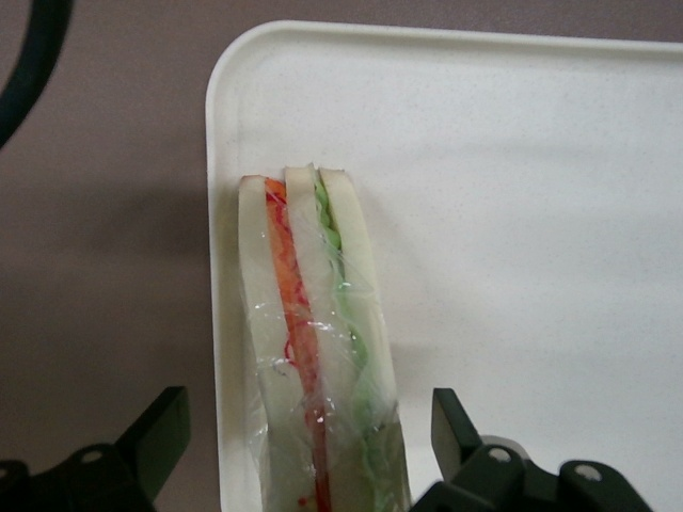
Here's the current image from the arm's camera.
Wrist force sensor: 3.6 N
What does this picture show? It shows a plastic-wrapped sandwich on a white tray, with black gripper fingers at the bottom edge.
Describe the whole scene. A white tray with rounded corners sits on a brownish surface, and a sandwich in clear wrap lies near its left side. The sandwich has white bread with a red-orange layer and a green layer. Two black gripper fingers reach in from the bottom, and part of a dark curved object shows at the upper left.
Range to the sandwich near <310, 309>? 140 mm
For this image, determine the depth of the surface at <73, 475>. 97 mm
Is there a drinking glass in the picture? No, there is no drinking glass in view.
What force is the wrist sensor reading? 3.6 N
